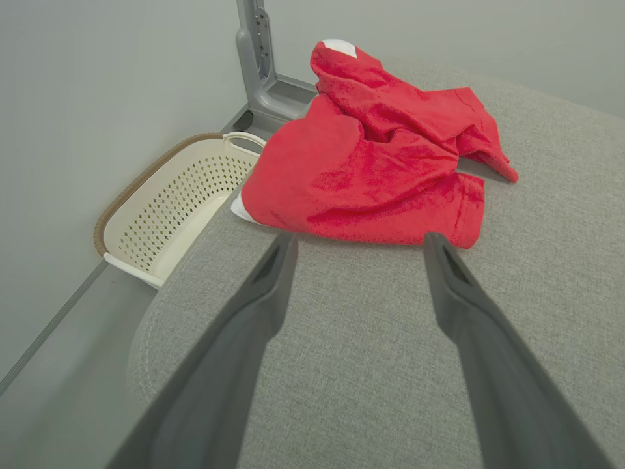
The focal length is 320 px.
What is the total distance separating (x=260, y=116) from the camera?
2.755 ft

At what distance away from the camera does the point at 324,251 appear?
0.801 ft

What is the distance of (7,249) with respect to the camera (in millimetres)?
411

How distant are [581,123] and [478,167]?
0.173 meters

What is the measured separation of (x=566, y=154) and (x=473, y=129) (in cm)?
12.5

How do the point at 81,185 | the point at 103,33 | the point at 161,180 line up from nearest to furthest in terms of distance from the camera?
the point at 103,33
the point at 81,185
the point at 161,180

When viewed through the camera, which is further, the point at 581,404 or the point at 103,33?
the point at 103,33

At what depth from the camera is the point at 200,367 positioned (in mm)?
63

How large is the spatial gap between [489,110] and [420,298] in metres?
0.252

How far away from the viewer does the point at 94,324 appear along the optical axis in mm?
557

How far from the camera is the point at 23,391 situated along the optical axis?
1.593 ft

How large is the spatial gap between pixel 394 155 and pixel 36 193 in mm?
448

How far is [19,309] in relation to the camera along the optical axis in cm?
45.0

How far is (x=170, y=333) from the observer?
23.4 centimetres

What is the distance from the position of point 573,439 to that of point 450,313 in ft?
0.116

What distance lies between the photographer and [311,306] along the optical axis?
0.225 metres

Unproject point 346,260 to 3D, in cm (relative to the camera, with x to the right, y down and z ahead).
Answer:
(2.6, 1.9, 23.8)

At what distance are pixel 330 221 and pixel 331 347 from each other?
3.42 inches

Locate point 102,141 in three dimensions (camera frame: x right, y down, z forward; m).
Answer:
(-0.303, -0.135, 0.481)

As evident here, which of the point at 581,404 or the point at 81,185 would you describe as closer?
the point at 581,404

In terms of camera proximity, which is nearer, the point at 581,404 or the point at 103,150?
the point at 581,404

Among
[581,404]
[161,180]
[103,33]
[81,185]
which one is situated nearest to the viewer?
[581,404]

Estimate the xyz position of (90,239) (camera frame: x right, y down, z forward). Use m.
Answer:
(-0.342, 0.007, 0.520)
